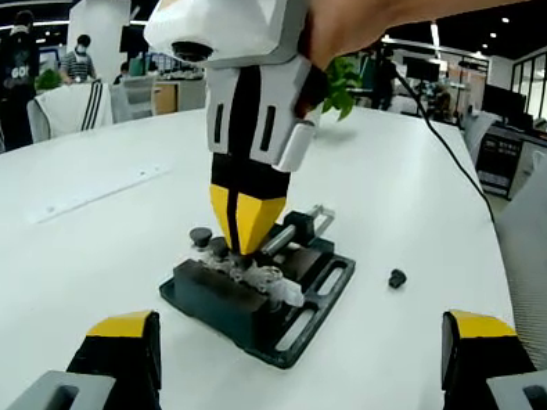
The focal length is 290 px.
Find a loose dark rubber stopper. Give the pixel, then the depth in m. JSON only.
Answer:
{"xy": [396, 279], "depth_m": 0.268}

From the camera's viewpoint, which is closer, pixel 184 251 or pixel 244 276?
pixel 244 276

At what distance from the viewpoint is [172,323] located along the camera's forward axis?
22.1cm

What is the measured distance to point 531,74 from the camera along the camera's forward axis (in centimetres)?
359.9

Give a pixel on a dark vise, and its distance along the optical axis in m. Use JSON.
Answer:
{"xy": [299, 313], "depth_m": 0.239}

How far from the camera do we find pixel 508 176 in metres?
2.22

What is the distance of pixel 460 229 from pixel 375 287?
217 millimetres

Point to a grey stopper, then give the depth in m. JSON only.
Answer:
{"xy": [201, 238], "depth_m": 0.226}

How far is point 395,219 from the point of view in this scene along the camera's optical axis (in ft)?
1.34

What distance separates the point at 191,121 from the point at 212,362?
995mm

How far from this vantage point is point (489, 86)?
8.051 ft

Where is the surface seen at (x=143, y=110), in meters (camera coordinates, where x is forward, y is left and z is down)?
(2.984, 1.499, -1.056)

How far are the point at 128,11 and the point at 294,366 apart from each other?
6.80 metres

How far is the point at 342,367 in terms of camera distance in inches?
7.41

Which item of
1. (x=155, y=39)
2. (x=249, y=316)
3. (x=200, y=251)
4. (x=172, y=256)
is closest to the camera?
(x=155, y=39)

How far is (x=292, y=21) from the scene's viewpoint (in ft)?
0.44

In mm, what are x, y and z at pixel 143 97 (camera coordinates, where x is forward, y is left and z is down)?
(2954, 1505, -1198)

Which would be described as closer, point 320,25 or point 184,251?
point 320,25

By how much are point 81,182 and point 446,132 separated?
4.684 feet

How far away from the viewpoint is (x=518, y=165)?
2.09 metres
